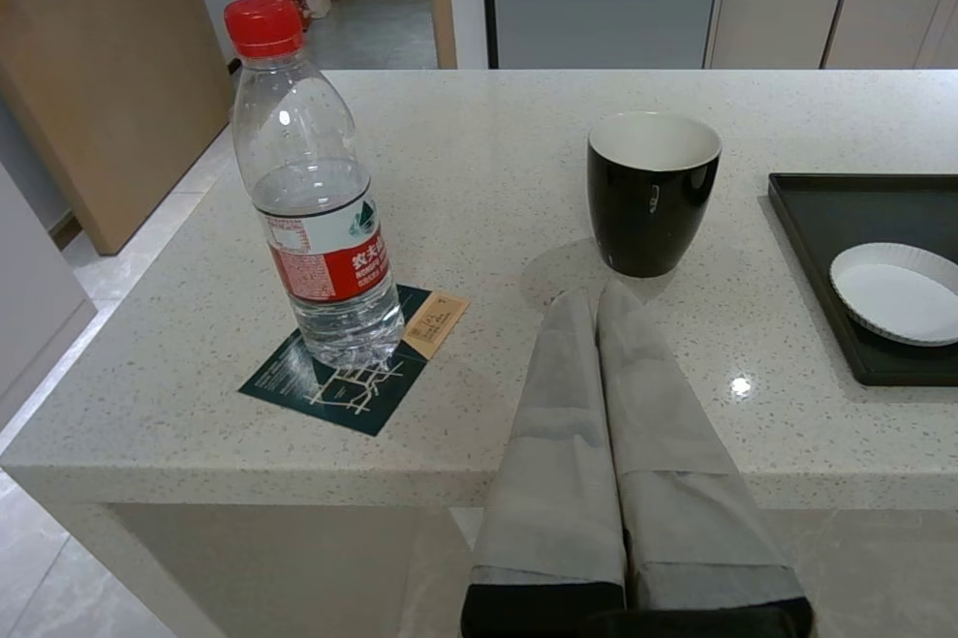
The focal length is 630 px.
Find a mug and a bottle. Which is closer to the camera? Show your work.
Mug: at (653, 149), depth ≈ 46.9 cm
Bottle: at (304, 171), depth ≈ 30.7 cm
Compare the depths: 30.7 < 46.9
Closer: bottle
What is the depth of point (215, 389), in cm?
38.5
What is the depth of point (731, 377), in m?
0.398
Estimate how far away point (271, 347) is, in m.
0.411
